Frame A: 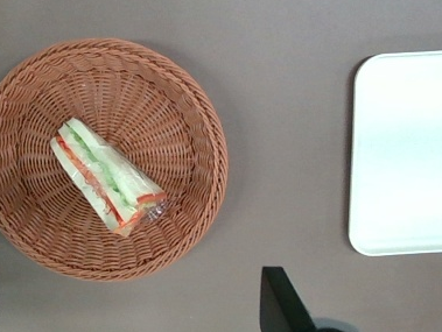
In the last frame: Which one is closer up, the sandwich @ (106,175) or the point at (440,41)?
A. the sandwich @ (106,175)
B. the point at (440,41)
A.
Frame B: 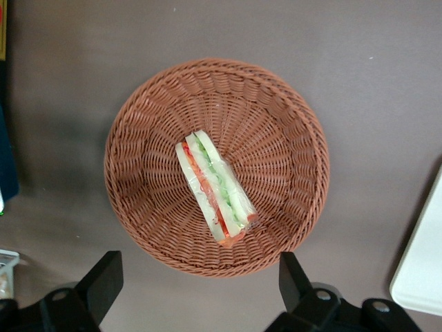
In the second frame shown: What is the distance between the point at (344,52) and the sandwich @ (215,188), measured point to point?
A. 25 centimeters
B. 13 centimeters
A.
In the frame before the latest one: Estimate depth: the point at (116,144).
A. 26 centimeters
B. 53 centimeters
B.
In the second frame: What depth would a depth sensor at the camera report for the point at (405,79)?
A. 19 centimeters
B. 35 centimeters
B.
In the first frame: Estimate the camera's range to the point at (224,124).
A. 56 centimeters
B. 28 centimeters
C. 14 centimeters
A.
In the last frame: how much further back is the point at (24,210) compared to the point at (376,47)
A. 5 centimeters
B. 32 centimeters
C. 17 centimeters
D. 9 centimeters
D.
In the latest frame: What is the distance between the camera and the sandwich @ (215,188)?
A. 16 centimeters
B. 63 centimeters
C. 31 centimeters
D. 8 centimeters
C.
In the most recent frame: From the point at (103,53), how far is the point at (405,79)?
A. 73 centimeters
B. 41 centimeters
B.
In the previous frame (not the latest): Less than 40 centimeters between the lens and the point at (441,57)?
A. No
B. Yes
A.
